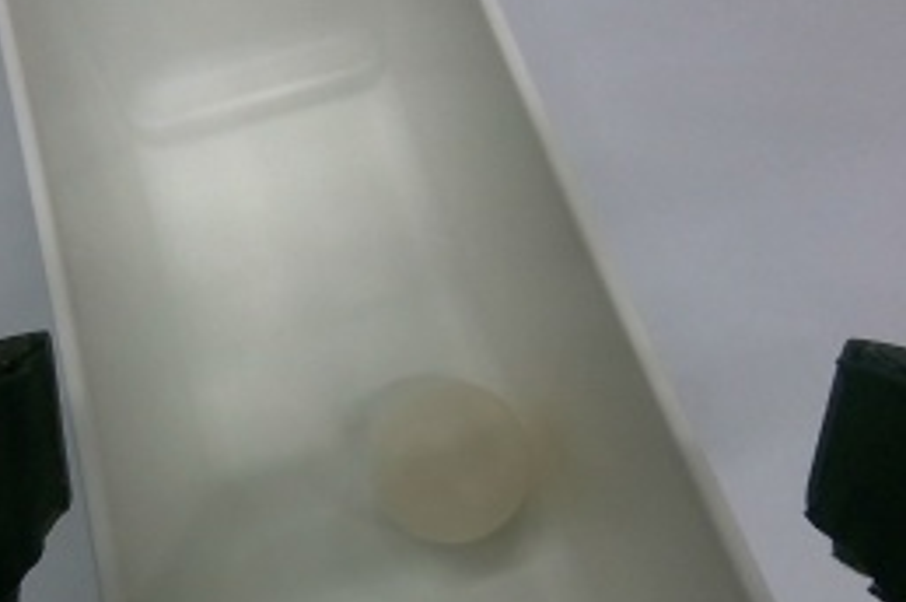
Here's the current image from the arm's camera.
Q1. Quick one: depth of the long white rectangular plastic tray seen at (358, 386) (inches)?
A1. 8.6

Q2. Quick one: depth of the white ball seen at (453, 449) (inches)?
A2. 8.3

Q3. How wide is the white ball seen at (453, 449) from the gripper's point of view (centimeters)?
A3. 4.2

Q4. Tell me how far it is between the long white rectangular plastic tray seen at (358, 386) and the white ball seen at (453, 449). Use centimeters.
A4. 3.2

